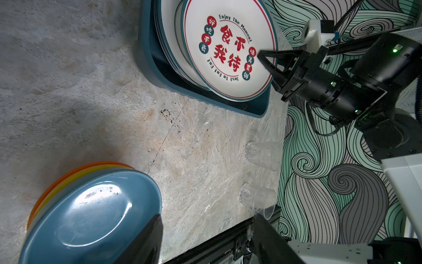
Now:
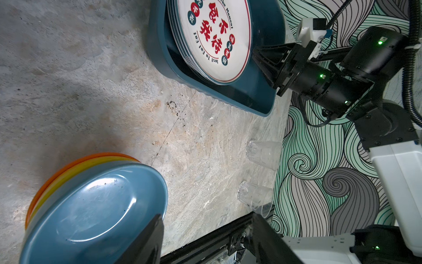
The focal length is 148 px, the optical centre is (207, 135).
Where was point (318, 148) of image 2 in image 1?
[320, 146]
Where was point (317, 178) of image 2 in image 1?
[322, 177]
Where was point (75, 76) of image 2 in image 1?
[72, 93]
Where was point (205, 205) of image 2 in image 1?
[206, 210]
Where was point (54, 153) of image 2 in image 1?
[55, 165]
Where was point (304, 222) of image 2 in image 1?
[312, 222]
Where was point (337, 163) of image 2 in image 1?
[341, 160]
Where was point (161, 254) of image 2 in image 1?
[163, 259]
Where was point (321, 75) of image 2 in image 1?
moved
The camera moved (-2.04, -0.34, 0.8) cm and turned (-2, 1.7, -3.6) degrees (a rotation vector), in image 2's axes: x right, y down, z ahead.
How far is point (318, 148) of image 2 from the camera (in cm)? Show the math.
Same point in image 1: (320, 146)
Lens distortion: small
Corrected for the turn = (320, 146) rotated by (2, -1.7, 3.6) degrees = (312, 147)
Parallax in x = 312 - 318 = -6 px, too small to triangulate
Estimated depth ~ 69.4 cm
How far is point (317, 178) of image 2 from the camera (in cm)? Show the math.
Same point in image 1: (322, 177)
Lens distortion: small
Corrected for the turn = (322, 177) rotated by (2, -1.7, 3.6) degrees = (311, 177)
Parallax in x = 311 - 317 = -6 px, too small to triangulate
Estimated depth ~ 68.3 cm
